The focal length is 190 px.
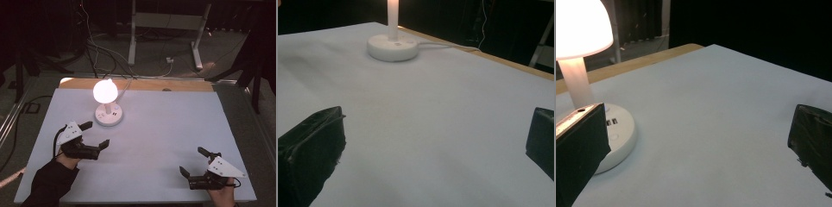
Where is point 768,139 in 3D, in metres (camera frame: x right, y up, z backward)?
(0.118, -0.057, -0.306)

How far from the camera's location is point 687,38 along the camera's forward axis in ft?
4.288

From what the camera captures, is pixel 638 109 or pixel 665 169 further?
pixel 638 109

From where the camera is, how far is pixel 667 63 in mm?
499

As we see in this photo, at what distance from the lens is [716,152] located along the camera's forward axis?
0.888 feet

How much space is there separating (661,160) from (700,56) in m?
0.384

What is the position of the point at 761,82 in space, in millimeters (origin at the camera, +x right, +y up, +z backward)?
(163, 51, -466)

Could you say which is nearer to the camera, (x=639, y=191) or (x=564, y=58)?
(x=564, y=58)

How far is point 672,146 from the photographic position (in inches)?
10.62

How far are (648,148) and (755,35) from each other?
858 millimetres

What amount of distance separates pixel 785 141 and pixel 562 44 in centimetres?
31.9

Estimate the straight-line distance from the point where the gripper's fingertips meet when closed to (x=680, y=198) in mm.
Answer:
139

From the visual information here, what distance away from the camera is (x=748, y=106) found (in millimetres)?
375

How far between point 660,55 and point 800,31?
1.967 feet

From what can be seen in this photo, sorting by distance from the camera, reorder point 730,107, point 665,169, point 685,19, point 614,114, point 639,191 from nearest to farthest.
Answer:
point 639,191, point 665,169, point 614,114, point 730,107, point 685,19

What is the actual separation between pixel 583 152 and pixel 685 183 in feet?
0.578

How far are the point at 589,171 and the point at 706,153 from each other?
0.674 ft

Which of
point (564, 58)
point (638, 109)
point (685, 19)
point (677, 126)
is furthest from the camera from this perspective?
point (685, 19)

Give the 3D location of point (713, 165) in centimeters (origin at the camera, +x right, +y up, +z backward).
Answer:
(2.5, -8.2, -25.2)

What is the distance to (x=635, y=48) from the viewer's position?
7.164 feet

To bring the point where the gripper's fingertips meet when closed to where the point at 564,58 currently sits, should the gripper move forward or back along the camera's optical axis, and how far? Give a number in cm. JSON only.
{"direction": "forward", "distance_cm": 3.6}

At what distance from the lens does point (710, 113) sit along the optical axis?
344 millimetres

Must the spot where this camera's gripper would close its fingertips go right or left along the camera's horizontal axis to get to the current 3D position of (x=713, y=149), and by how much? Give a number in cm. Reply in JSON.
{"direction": "right", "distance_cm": 2.6}

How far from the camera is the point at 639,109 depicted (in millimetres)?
329

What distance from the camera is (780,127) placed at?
333 mm

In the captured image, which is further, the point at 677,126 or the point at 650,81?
the point at 650,81

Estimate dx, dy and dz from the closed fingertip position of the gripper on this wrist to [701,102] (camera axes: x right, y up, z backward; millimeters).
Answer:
(12, 8, -252)
